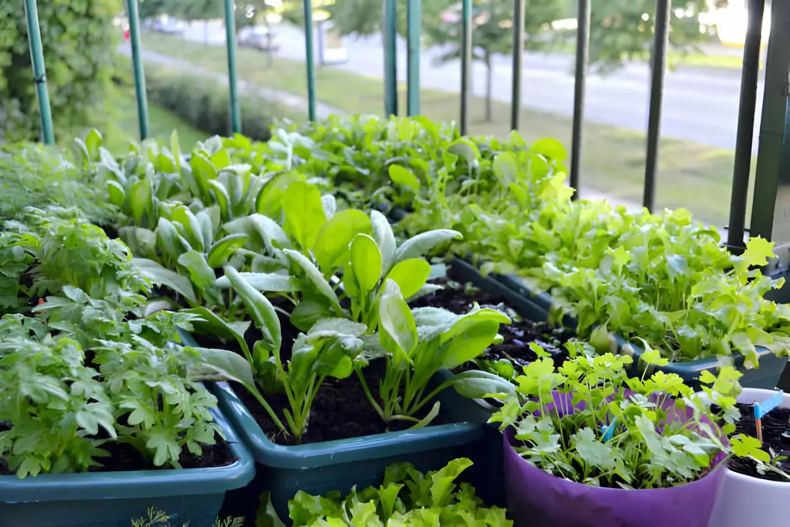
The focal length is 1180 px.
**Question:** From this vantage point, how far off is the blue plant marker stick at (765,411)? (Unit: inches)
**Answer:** 42.6 in

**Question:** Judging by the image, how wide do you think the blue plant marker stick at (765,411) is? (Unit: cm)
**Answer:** 1.4 cm

